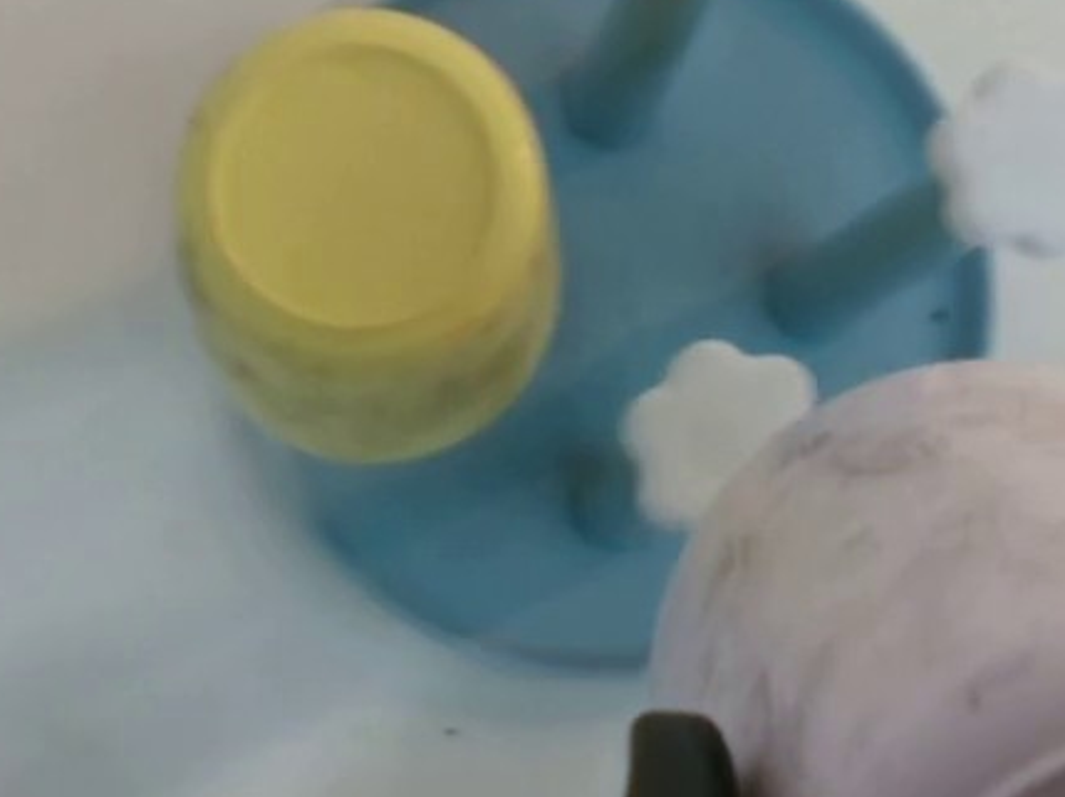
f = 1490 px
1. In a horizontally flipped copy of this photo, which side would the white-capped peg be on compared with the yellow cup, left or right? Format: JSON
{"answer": "left"}
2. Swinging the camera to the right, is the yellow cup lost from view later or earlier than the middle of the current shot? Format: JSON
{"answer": "earlier"}
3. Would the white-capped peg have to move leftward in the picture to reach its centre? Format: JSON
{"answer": "yes"}
